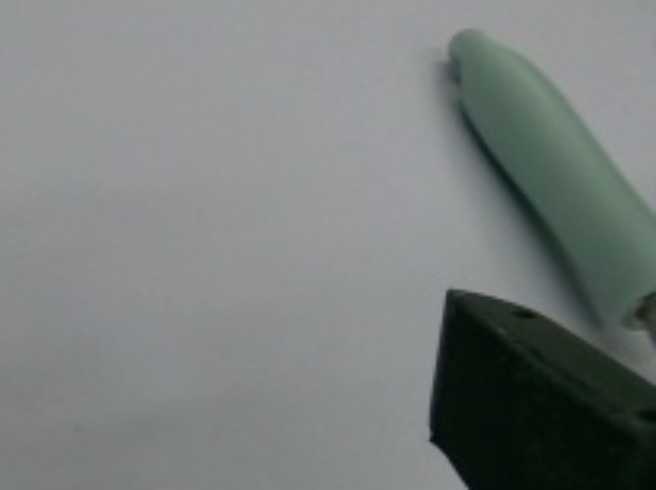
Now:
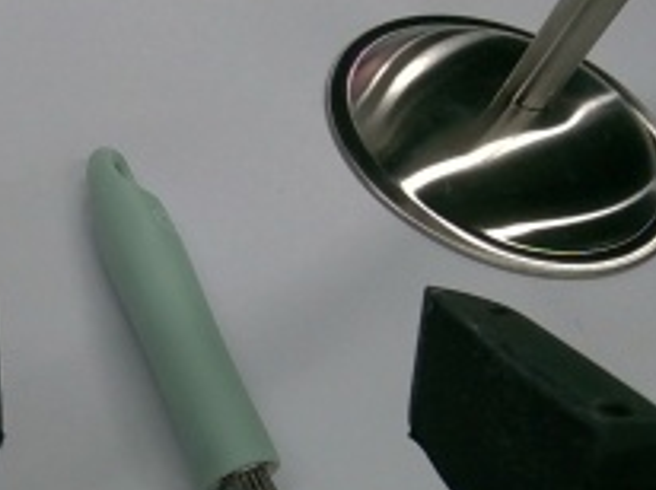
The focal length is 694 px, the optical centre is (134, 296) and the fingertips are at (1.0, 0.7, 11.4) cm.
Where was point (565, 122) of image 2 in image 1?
out of view
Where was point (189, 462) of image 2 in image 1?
[588, 299]
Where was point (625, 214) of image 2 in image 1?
out of view
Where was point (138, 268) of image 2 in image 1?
[526, 119]
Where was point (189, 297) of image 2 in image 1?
[584, 143]
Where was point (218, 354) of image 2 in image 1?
[621, 196]
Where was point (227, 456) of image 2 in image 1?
[646, 275]
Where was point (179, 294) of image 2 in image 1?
[573, 140]
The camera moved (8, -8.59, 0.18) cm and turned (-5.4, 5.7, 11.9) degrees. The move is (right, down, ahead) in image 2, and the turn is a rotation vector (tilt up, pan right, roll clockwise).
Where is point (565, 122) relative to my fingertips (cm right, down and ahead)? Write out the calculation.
Match in image 1: out of view, so can't triangulate
Estimated depth ~ 28.1 cm
Right of the camera ~ 17.6 cm
Down from the camera ~ -7.1 cm
From the fingertips = (right, down, depth) - fingertips = (17.6, -7.1, 28.1) - (1.0, 0.7, 11.4) = (16.6, -7.8, 16.7) cm
Would closing now pinch that exact spot? no
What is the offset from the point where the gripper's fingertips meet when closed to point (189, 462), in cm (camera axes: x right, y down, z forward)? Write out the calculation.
Match in image 1: (588, 299)
Lens distortion: small
Without the rotation = (588, 299) rotated by (5.4, -5.7, -11.9) degrees = (484, 153)
Disparity in y = 153 - 462 = -309 px
Pixels from centre = 153 - 296 = -143 px
Depth = (focal length * move down - pixels from centre * move ahead) / disparity = (694 * (-8.59) - (-143) * 0.18) / (-309) = (-5961.46 - (-25.74)) / (-309) = -5935.72 / (-309) = 19.2 cm
Right of the camera = (x - centre x) * depth / focal length = (189 - 134) * 19.2 / 694 = 1.5 cm
Down from the camera = (y - centre y) * depth / focal length = (462 - 296) * 19.2 / 694 = 4.6 cm
From the fingertips = (right, down, depth) - fingertips = (1.5, 4.6, 19.2) - (1.0, 0.7, 11.4) = (0.5, 3.9, 7.8) cm
Would closing now pinch that exact spot? no
